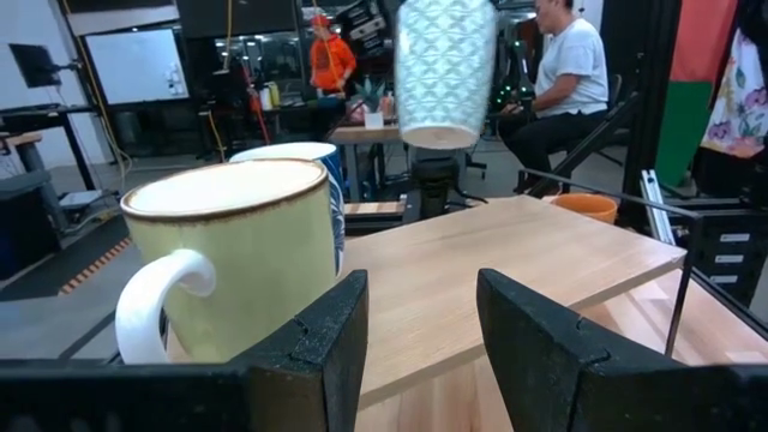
Camera depth of the white patterned mug near (x=447, y=28) relative to the pale handle: farther.
The vertical direction in the image that takes the gripper toward the white patterned mug near (x=447, y=28) is up.
Side of the gripper the white patterned mug near (x=447, y=28) is on (as seen in the image): right
Vertical direction in the photo, the white patterned mug near (x=447, y=28) to the cream mug near (x=228, y=221): down.
To come in line with the gripper, the cream mug near (x=228, y=221) has to travel across the image to the right.
Judged by distance to the camera, the white patterned mug near (x=447, y=28) versus the cream mug near (x=228, y=221) is farther.
The horizontal direction the pale handle must move in the image to reach the white patterned mug near (x=447, y=28) is right.
